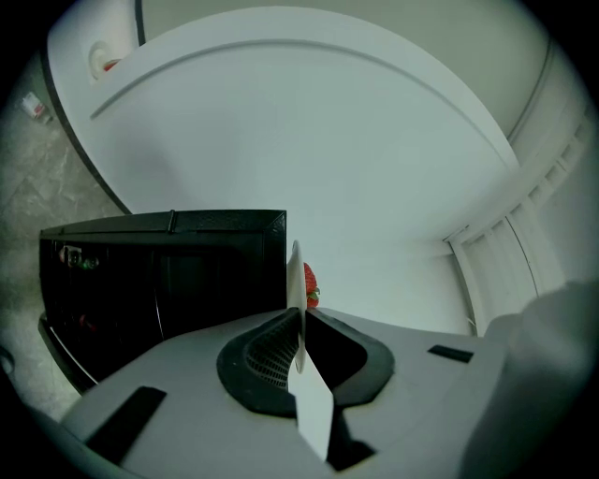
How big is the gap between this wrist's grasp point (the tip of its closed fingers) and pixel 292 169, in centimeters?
48.2

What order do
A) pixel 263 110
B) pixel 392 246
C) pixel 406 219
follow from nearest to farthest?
pixel 263 110, pixel 406 219, pixel 392 246

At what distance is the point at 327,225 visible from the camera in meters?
0.791

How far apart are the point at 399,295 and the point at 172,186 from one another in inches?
57.09

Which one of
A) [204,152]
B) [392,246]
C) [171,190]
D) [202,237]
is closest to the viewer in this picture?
[202,237]

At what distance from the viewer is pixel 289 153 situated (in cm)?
42.8

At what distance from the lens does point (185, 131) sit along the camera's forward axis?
29.5 centimetres

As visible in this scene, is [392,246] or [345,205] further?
[392,246]

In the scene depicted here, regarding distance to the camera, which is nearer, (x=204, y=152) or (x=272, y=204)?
(x=204, y=152)

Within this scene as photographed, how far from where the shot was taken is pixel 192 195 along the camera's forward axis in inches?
19.80

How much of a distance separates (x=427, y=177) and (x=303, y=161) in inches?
23.27

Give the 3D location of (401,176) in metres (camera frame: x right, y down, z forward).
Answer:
(0.437, -0.274, 0.514)

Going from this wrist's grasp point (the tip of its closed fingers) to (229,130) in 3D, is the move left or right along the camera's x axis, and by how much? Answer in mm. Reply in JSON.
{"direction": "left", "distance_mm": 219}

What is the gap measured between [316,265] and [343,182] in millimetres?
546

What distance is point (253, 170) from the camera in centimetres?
46.7

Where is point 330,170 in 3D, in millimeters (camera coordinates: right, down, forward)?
(113, -256, 495)

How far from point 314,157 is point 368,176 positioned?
0.787 ft

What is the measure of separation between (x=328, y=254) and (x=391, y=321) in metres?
0.638

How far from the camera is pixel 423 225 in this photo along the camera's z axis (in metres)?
0.859

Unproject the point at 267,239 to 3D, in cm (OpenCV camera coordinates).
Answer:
(-2.8, 0.1, 11.6)

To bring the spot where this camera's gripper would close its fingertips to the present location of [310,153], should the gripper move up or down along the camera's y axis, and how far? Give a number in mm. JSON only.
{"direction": "up", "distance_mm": 340}

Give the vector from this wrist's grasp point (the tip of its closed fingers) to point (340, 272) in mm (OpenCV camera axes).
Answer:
(253, 172, 796)

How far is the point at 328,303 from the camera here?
818mm

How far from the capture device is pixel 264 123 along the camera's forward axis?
1.096 feet

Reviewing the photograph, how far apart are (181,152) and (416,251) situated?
5.263ft

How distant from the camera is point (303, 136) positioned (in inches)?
14.97

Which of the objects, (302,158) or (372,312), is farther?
(372,312)
